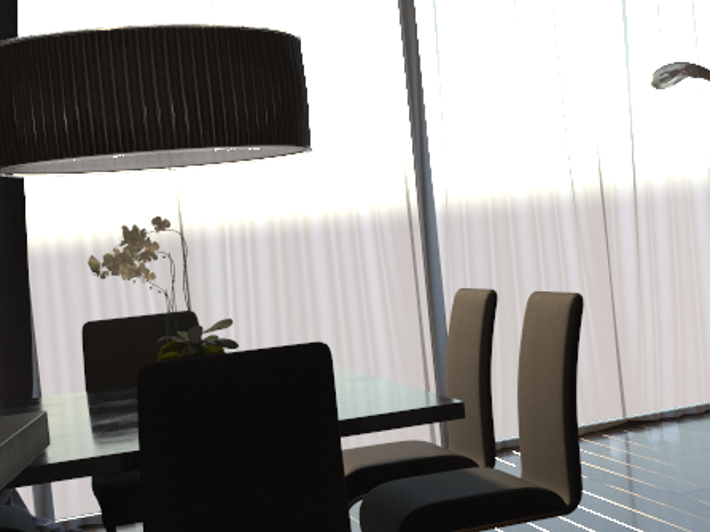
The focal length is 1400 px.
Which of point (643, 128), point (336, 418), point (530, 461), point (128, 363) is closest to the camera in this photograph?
point (336, 418)

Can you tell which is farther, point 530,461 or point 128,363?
point 128,363

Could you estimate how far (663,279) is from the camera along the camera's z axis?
7.53 m

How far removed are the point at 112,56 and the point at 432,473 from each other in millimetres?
1552

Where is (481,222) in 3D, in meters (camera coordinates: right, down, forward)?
(0.63, -0.22, 7.15)

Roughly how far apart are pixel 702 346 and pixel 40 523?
353cm

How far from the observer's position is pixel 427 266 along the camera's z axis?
23.3 ft

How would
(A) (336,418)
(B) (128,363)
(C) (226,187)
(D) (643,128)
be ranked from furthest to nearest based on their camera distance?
(D) (643,128)
(C) (226,187)
(B) (128,363)
(A) (336,418)

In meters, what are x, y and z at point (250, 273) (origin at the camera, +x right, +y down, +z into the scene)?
(-0.47, 0.03, 6.82)

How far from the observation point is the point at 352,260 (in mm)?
6945

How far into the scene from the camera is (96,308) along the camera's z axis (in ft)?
21.6

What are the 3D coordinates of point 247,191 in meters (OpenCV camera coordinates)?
(-0.49, -0.35, 6.84)

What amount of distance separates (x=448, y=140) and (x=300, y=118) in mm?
3391

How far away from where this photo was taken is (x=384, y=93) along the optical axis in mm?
7021

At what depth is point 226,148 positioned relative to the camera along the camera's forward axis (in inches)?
142

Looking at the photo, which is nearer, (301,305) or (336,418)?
(336,418)

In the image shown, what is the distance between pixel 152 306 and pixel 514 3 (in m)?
2.35

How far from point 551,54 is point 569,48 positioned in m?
0.15

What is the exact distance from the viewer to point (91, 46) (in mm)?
3548

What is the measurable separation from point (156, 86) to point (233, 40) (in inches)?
8.9

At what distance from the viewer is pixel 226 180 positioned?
22.3 ft

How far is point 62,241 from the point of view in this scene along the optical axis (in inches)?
259
